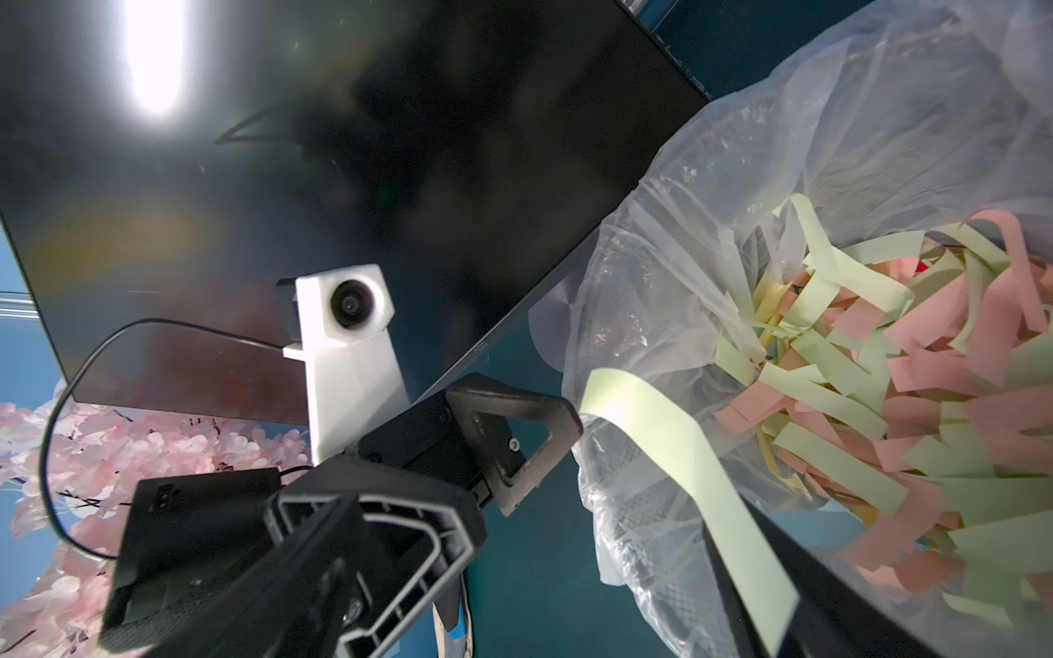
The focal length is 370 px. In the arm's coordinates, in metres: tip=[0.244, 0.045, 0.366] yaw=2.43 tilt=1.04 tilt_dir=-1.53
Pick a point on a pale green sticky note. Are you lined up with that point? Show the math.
Pale green sticky note: at (868, 483)
Spot straight below the gripper: (812, 446)
Error right in the picture ~ 0.027 m
Error up in the picture ~ -0.019 m
Picture right, in the arm's axes = (cos(yaw), sin(yaw)) = (cos(2.43), sin(2.43)) = (-0.757, 0.653)
Picture up, in the arm's axes = (-sin(yaw), cos(yaw)) = (-0.653, -0.757)
Move = error right * picture right + error up * picture up = 0.027 * (-0.757, 0.653) + (-0.019) * (-0.653, -0.757) = (-0.008, 0.032) m
Goal = tip + move = (0.244, 0.045) + (-0.008, 0.032) = (0.236, 0.077) m
Length of the move = sqrt((-0.008)**2 + 0.032**2) = 0.033 m
Lined up (within 0.02 m)? 0.033 >= 0.02, so no
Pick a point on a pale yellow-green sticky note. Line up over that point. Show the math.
Pale yellow-green sticky note: at (700, 481)
Spot straight below the gripper: (812, 446)
Error right in the picture ~ 0.033 m (as if seen from straight overhead; perspective puts the point's pixel left of the landing spot)
Error up in the picture ~ 0.012 m (as if seen from straight overhead; perspective puts the point's pixel below the landing spot)
Picture right, in the arm's axes = (cos(yaw), sin(yaw)) = (cos(2.43), sin(2.43)) = (-0.757, 0.653)
Picture up, in the arm's axes = (-sin(yaw), cos(yaw)) = (-0.653, -0.757)
Move = error right * picture right + error up * picture up = 0.033 * (-0.757, 0.653) + 0.012 * (-0.653, -0.757) = (-0.033, 0.012) m
Goal = tip + move = (0.244, 0.045) + (-0.033, 0.012) = (0.211, 0.057) m
Length of the move = sqrt((-0.033)**2 + 0.012**2) = 0.035 m
Lined up before the move (within 0.02 m)? 0.035 >= 0.02, so no
